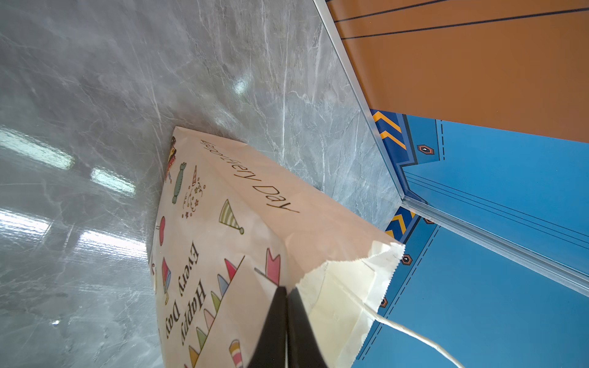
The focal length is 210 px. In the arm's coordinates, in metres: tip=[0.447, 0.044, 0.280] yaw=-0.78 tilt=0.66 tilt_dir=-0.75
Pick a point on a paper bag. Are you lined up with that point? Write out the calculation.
Paper bag: pixel (250, 231)
Going straight down, the gripper lands at: (180, 161)
Offset right in the picture: about -0.001 m
Offset up in the picture: about 0.015 m (measured in the arm's xy plane; from this camera angle, the point appears below the landing spot)
Picture right, in the arm's axes = (cos(yaw), sin(yaw)) = (cos(-0.78), sin(-0.78)) = (0.711, -0.703)
Picture up, in the arm's axes = (-sin(yaw), cos(yaw)) = (0.703, 0.711)
Move = offset right * picture right + offset up * picture up = -0.001 * (0.711, -0.703) + 0.015 * (0.703, 0.711) = (0.010, 0.011) m
Target = tip + move = (0.447, 0.044) + (0.010, 0.011) = (0.457, 0.055) m
Length of the move = sqrt(0.010^2 + 0.011^2) = 0.015 m
Lined up (within 0.02 m)? 0.015 < 0.02, so yes
